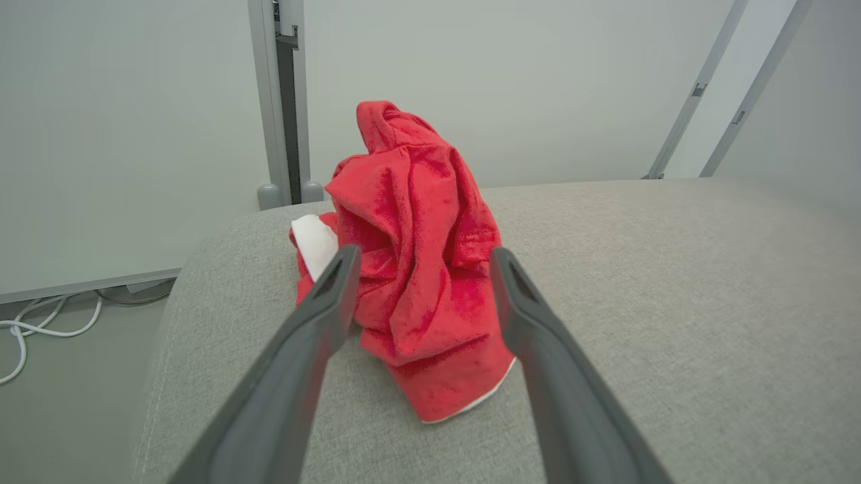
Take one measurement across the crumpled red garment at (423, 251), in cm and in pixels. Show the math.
Real span ≈ 9.4 cm
Endpoints: (356, 321), (480, 194)
Apparent span = √((480 − 356)² + (321 − 194)²) = 177 px
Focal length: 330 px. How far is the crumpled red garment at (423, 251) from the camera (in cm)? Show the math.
Depth = focal length × real span / apparent span = 330 × 9.4 / 177 = 17.5 cm
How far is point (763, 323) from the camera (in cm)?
24.8
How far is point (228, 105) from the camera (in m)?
0.51
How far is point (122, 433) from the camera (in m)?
0.45
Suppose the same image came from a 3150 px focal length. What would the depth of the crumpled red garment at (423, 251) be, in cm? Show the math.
Depth = focal length × real span / apparent span = 3150 × 9.4 / 177 = 167.3 cm
